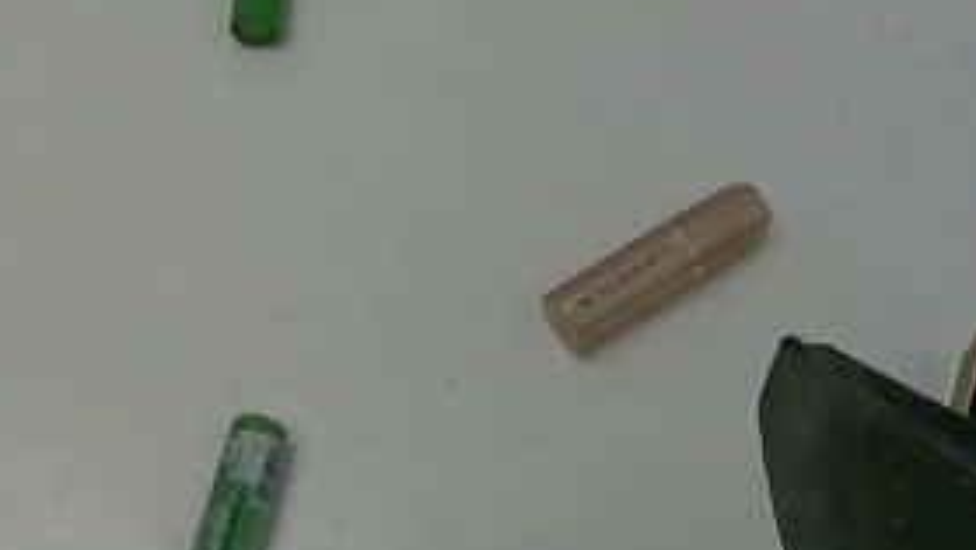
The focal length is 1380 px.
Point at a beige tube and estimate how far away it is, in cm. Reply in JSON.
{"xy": [722, 225], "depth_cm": 44.0}
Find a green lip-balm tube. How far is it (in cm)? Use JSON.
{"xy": [239, 506], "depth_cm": 40.2}
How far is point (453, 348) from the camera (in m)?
0.441
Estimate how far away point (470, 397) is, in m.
0.432
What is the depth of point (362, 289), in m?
0.453
